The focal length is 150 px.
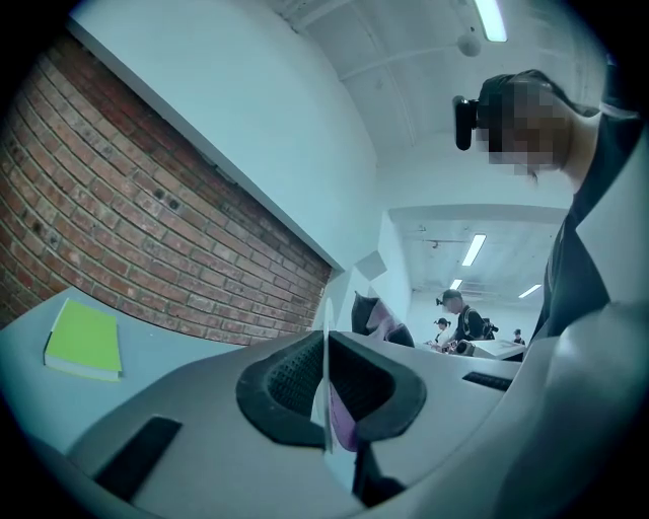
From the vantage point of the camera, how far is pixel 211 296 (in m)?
0.56

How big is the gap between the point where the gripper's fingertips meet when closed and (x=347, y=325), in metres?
1.13

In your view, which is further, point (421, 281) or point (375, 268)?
point (421, 281)

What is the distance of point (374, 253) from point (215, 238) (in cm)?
104.9

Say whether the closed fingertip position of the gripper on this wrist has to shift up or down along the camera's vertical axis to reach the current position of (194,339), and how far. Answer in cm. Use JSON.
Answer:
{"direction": "down", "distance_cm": 29.1}

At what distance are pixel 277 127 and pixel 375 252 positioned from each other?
3.424ft

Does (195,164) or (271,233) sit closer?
(195,164)

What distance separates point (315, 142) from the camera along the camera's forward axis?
0.85 metres

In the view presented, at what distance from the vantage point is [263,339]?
761 mm

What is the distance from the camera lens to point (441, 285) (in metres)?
4.33

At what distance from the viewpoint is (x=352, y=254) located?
1.23m

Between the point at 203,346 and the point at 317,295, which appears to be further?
the point at 317,295

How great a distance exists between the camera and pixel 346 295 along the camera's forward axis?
1.10 metres

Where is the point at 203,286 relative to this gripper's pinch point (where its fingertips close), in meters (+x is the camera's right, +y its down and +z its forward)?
(-0.505, 0.077, 0.424)

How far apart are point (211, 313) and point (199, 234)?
34.1 cm

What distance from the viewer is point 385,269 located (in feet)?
4.48

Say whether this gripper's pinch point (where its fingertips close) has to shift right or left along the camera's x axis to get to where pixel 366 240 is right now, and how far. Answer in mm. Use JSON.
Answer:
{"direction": "right", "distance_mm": 349}

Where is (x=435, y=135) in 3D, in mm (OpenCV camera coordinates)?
(1505, -1607, 1446)

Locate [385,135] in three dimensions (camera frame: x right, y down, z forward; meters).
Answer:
(0.797, -1.522, 1.562)

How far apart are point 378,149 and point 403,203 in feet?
3.38

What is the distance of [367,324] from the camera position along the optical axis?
193 mm

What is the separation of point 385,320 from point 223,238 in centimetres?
68.6

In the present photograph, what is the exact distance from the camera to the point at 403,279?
10.940 feet

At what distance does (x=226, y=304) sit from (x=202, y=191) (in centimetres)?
50.8

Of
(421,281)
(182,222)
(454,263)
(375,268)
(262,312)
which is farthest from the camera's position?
(421,281)

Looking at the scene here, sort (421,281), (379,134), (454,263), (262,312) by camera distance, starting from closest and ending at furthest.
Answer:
(262,312), (379,134), (454,263), (421,281)

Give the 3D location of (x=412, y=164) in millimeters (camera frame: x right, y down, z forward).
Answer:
(1035, -1051, 1472)
